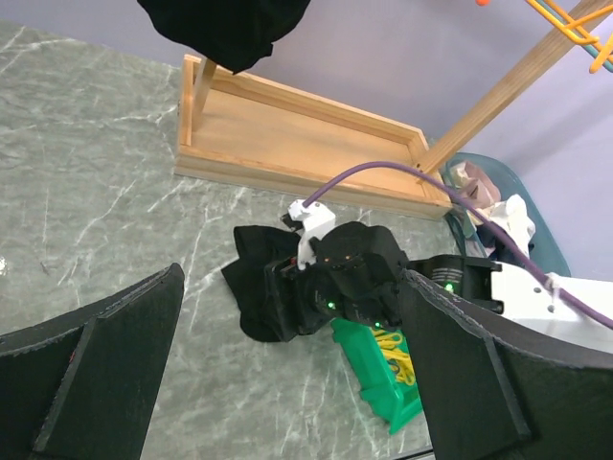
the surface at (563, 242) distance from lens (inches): 33.3
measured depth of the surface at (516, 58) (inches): 34.2
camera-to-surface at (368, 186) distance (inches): 28.1
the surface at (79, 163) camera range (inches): 20.8
